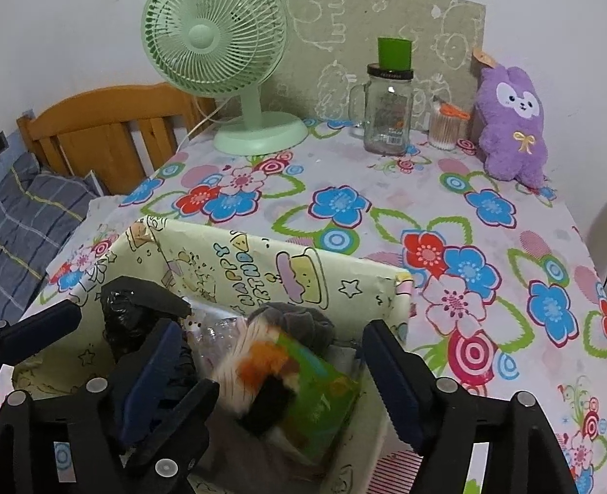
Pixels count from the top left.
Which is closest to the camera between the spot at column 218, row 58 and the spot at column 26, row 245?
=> The spot at column 218, row 58
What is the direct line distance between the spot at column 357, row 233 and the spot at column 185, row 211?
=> ~22.2 centimeters
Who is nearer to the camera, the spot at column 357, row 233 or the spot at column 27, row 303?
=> The spot at column 357, row 233
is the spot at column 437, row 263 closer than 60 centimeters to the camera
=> Yes
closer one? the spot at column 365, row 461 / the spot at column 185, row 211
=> The spot at column 365, row 461
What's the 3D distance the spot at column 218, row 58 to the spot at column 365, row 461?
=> ~43.3 centimeters
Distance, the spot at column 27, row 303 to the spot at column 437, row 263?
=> ~92.2 centimeters
